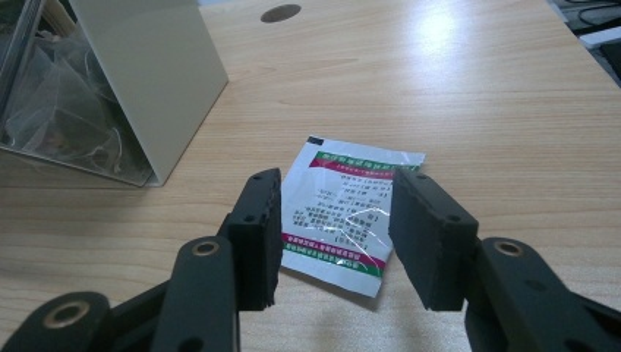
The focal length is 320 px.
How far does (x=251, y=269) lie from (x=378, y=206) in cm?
9.2

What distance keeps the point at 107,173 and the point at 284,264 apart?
0.118 metres

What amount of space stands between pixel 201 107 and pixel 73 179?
0.107 m

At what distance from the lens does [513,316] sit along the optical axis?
0.052 meters

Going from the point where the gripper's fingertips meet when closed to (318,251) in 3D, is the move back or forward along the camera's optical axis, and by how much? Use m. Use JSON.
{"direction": "forward", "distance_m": 0.034}

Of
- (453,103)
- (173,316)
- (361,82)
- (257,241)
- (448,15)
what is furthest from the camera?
(448,15)

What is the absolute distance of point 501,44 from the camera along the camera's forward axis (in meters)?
0.233

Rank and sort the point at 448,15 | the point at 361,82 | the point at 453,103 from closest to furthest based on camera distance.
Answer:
the point at 453,103
the point at 361,82
the point at 448,15

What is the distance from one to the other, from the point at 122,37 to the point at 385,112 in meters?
0.163

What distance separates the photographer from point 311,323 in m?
0.132

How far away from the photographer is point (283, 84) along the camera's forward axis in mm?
262

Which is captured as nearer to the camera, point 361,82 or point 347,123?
point 347,123

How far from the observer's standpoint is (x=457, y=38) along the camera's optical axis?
251 millimetres

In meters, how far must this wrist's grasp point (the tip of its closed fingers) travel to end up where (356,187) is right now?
0.054

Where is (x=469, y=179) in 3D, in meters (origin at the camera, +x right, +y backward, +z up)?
(0.081, -0.162, -0.002)

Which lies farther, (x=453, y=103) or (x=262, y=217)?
(x=453, y=103)

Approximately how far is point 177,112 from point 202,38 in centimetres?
7.0

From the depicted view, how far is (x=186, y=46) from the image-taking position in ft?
0.757

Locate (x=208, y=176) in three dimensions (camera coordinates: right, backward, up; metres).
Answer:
(-0.065, -0.204, -0.001)

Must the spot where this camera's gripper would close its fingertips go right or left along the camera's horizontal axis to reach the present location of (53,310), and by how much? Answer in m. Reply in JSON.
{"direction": "left", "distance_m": 0.051}

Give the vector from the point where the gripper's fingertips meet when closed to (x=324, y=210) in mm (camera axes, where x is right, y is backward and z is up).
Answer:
(-2, -45, -11)

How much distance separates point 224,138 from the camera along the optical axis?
0.751 ft

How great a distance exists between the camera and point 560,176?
152 millimetres

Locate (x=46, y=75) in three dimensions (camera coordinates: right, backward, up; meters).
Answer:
(-0.126, -0.151, 0.048)

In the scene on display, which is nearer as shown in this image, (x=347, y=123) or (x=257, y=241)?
(x=257, y=241)

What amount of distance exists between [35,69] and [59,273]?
0.109 m

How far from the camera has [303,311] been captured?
0.445 feet
